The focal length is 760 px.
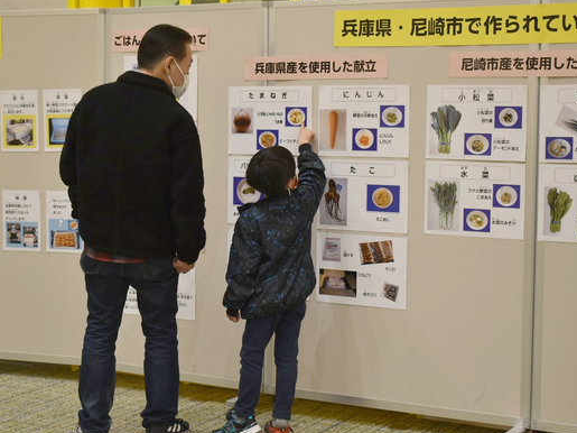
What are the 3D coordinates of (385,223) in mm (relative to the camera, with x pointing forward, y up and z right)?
(3147, -30, 403)

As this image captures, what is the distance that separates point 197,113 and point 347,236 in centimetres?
88

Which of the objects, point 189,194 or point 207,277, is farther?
point 207,277

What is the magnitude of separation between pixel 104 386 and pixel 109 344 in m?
0.15

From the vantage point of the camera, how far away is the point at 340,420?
326 centimetres

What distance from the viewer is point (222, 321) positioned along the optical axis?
341 cm

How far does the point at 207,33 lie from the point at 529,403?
2053mm

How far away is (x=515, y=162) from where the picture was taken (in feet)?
9.76

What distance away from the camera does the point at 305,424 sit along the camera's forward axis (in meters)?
3.19

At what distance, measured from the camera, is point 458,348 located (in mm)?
3090

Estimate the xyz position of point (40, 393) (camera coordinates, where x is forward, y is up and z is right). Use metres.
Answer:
(3.51, -0.82, -1.15)

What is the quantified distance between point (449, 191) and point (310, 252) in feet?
2.10

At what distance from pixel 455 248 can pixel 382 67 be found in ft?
2.60

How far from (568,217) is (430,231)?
0.53 m

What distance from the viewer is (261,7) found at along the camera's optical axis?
328 centimetres

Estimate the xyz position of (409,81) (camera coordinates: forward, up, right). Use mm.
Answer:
(3088, 551, 493)

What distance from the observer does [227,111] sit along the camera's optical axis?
334 centimetres

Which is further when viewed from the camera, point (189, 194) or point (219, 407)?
point (219, 407)

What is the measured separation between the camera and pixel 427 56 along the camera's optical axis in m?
3.06

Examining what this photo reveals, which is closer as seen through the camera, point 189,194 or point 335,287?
point 189,194

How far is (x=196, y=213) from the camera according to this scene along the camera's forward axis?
2.73 metres
